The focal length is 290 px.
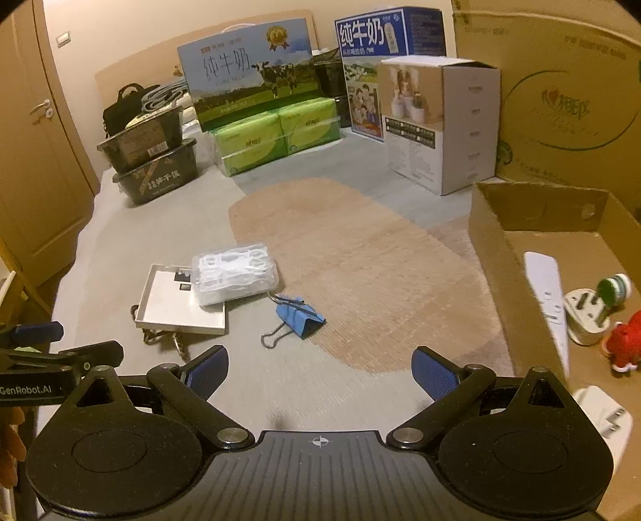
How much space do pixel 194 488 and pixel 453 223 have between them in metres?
0.360

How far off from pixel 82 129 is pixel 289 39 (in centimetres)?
144.3

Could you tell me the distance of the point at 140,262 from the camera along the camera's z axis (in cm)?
38.4

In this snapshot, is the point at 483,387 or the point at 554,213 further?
the point at 554,213

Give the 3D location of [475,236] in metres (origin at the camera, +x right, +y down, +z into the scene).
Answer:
(0.166, -0.044, 0.287)

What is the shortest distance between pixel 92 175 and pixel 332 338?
1.810 m

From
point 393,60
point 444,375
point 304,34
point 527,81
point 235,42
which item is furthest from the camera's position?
point 304,34

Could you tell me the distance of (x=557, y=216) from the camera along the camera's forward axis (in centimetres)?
27.1

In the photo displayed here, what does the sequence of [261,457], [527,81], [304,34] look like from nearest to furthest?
[261,457]
[527,81]
[304,34]

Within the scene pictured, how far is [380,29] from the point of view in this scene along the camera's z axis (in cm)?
37.9

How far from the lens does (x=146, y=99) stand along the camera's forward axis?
93.0 centimetres

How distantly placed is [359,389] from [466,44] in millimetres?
492

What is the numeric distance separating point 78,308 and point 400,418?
43.7cm

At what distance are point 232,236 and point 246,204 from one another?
0.274ft

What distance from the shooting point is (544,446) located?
43mm

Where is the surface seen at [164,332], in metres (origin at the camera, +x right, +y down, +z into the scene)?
(-0.159, 0.055, 0.274)

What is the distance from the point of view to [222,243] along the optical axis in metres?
0.376

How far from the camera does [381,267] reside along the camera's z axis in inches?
11.64

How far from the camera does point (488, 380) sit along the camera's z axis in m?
0.077

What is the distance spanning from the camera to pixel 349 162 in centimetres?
50.1

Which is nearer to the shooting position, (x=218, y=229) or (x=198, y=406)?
(x=198, y=406)

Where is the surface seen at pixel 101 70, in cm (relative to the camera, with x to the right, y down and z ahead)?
(-115.1, -109.4, 96.7)

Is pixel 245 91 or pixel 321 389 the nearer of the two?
pixel 321 389
